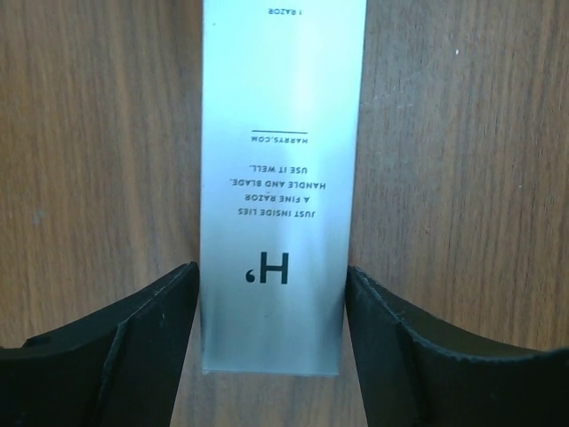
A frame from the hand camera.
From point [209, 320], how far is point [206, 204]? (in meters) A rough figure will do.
0.05 m
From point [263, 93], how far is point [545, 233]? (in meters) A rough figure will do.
0.14 m
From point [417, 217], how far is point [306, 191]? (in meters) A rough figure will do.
0.06 m
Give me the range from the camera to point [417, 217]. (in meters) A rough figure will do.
0.16 m
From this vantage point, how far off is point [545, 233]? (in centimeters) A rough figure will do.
16 cm
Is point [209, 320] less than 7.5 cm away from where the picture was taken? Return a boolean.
false
